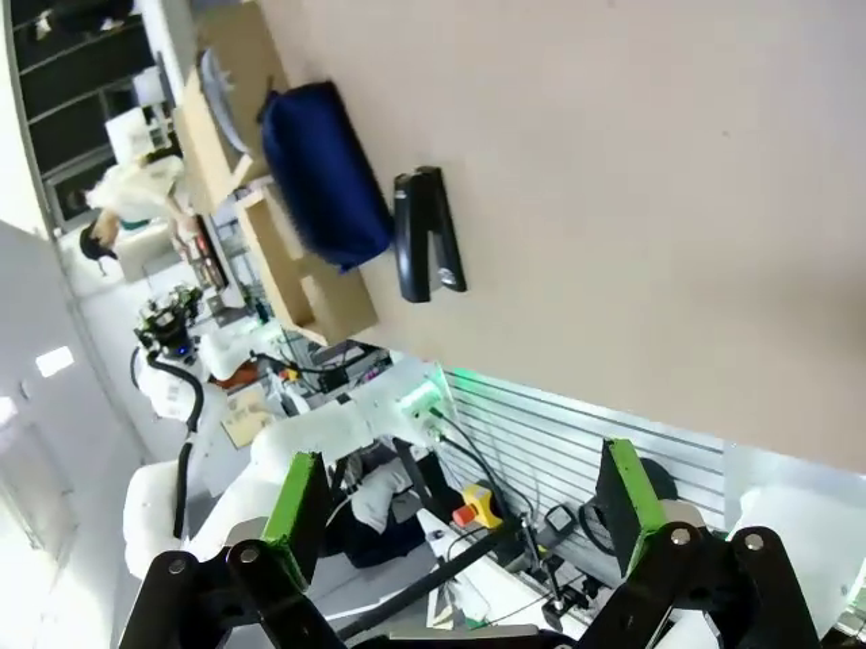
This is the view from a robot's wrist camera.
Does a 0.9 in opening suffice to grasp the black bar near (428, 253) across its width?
no
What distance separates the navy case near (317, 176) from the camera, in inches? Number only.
19.7
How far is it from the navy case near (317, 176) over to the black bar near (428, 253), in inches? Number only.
6.8
